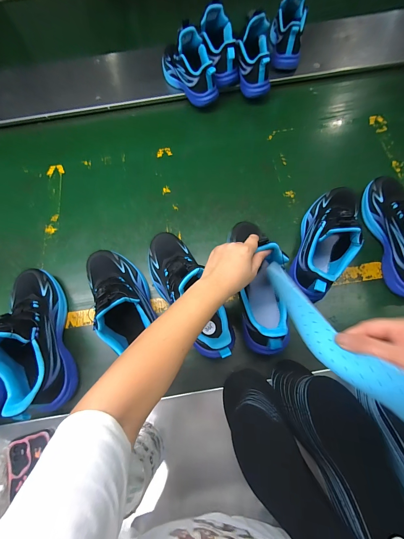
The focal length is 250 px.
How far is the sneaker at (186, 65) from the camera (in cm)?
68.7
